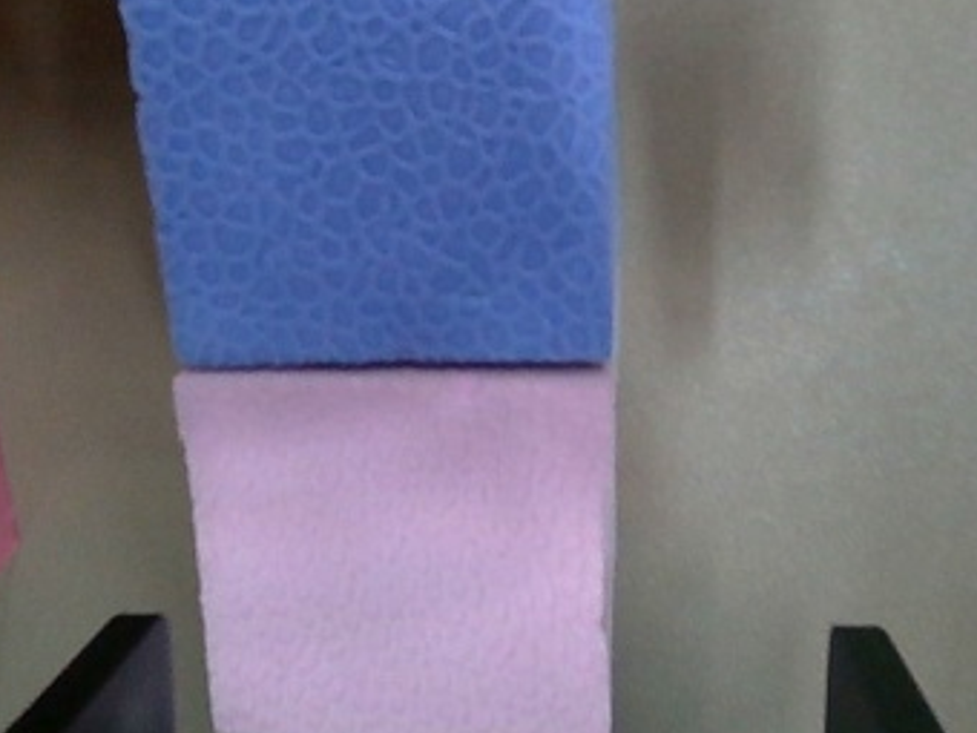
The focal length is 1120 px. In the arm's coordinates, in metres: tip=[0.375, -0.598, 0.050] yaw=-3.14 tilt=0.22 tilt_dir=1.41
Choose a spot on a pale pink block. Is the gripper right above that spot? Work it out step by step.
Pale pink block: at (400, 556)
Where the gripper would land: (502, 683)
Gap right in the picture ≈ -0.013 m
Gap up in the picture ≈ 0.024 m
Picture right, in the arm's axes = (cos(yaw), sin(yaw)) = (cos(-3.14), sin(-3.14)) = (-1.000, -0.002)
Picture up, in the arm's axes = (-sin(yaw), cos(yaw)) = (0.002, -1.000)
Move = gap right × picture right + gap up × picture up = -0.013 × (-1.000, -0.002) + 0.024 × (0.002, -1.000) = (0.013, -0.024) m
Target = tip + move = (0.375, -0.598) + (0.013, -0.024) = (0.388, -0.622) m
Distance to move = √(0.013² + (-0.024)²) = 0.027 m
Lined up (within 0.02 m)? 0.027 ≥ 0.02, so no
